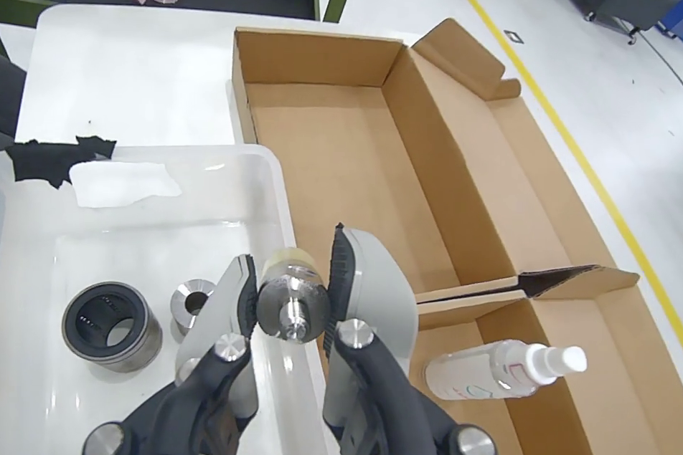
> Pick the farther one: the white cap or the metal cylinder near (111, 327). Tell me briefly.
That would be the metal cylinder.
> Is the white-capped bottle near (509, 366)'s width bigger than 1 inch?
Yes.
